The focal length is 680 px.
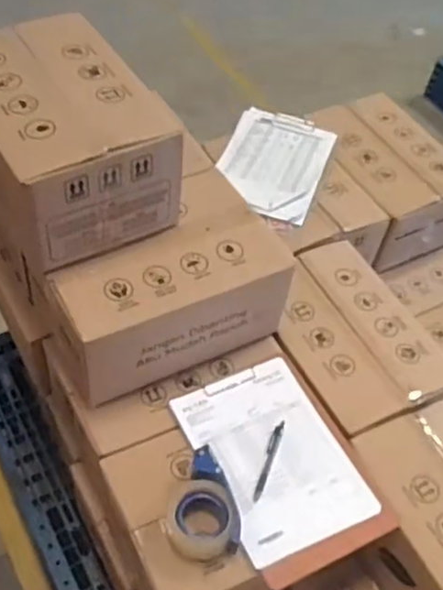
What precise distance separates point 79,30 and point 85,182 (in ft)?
1.055

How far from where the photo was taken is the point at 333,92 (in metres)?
2.413

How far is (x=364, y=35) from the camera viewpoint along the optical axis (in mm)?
2685

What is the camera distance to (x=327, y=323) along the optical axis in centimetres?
122.0

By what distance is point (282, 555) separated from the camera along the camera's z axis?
0.957 m

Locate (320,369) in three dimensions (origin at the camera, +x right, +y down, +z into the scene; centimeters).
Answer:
(16.6, 12.7, 116.3)

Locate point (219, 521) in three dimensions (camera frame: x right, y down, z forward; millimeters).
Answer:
(-3, 322, 961)

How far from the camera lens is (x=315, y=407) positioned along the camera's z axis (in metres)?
1.113

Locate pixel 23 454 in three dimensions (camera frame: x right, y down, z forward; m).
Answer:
(-0.416, 0.336, 1.403)

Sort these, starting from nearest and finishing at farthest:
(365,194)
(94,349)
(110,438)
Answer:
(94,349), (110,438), (365,194)

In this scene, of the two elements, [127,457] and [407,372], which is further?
[407,372]

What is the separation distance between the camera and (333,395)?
3.715 feet

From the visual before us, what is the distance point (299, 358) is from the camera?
117.0cm

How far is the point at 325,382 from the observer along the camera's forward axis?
45.16 inches

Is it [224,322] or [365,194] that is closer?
[224,322]

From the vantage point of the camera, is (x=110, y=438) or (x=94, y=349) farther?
(x=110, y=438)

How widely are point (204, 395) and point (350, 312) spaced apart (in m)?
0.322

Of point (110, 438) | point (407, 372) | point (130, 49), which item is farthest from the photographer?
point (130, 49)

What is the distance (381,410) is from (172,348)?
0.356 metres

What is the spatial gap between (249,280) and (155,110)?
28.9 centimetres

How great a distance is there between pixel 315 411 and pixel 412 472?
0.556ft

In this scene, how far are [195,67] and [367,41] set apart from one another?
25.61 inches

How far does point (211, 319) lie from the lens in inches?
41.67
